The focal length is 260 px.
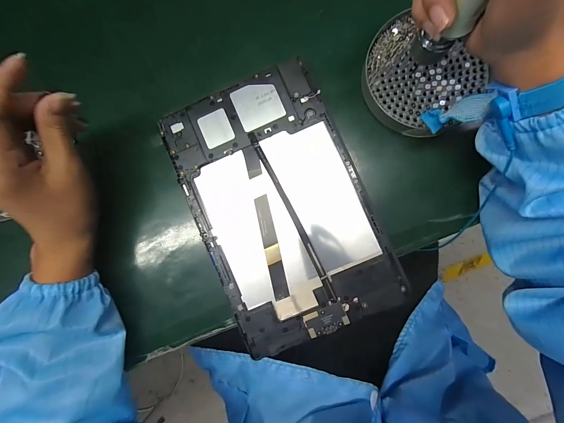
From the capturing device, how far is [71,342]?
232 mm

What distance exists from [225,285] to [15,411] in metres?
0.191

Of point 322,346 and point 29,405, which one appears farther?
point 322,346

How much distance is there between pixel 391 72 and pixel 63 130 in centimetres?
28.6

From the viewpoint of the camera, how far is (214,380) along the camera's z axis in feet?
1.424

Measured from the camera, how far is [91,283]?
0.795ft

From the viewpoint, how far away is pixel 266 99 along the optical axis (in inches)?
9.73

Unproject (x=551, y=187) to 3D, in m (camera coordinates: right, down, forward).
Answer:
(0.180, -0.016, 0.176)

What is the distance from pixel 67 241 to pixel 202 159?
13.2 centimetres

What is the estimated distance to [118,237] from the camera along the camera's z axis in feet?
0.893

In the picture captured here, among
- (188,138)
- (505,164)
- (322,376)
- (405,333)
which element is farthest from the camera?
(405,333)

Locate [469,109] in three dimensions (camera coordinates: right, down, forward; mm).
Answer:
(144, -78, 201)

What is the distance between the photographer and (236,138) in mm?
246

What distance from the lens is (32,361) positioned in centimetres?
21.7

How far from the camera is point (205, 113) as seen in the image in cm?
24.8

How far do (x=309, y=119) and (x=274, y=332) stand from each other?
195mm

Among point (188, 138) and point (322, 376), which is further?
point (322, 376)

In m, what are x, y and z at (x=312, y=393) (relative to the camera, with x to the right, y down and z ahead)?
(0.038, 0.226, 0.327)

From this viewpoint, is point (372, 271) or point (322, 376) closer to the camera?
point (372, 271)

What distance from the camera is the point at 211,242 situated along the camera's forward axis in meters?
0.242

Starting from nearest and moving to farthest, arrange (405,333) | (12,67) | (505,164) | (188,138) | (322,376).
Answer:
(12,67), (505,164), (188,138), (322,376), (405,333)

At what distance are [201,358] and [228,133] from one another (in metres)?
0.382

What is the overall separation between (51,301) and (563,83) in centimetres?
39.6
